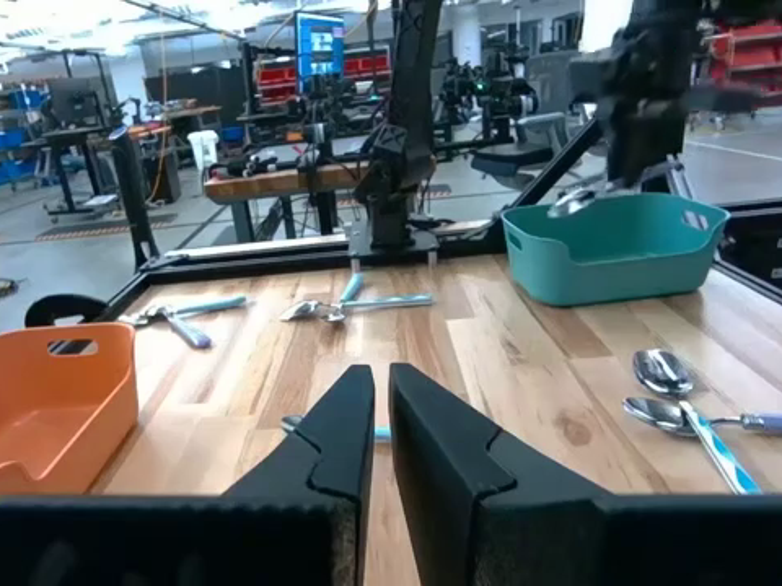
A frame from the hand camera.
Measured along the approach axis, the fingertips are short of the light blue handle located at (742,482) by 0.15 m.
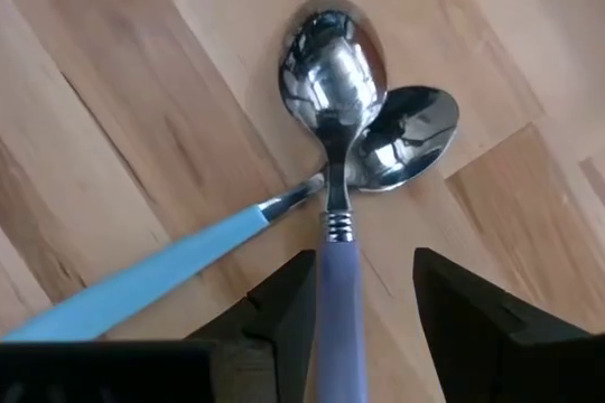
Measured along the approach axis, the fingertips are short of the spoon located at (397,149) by 0.02 m.
